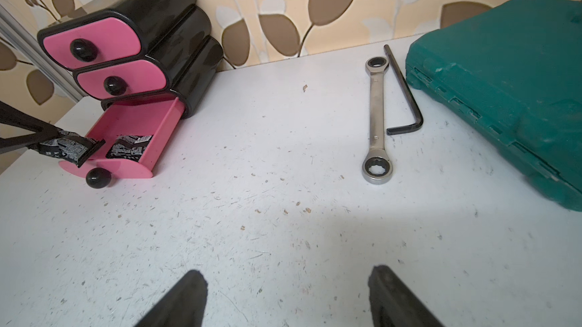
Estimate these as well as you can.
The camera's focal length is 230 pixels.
With the camera held level facing south, which way from centre lies the black knob at (84, 51), east or west?
east
If the wrench at (377, 165) and the black cookie packet at (129, 147) swapped places, would the wrench at (377, 165) end up farther right in the picture?
no
To approach the black cookie packet at (129, 147) from the side facing the wrench at (377, 165), do I come in from the left or right, in the camera view?
right
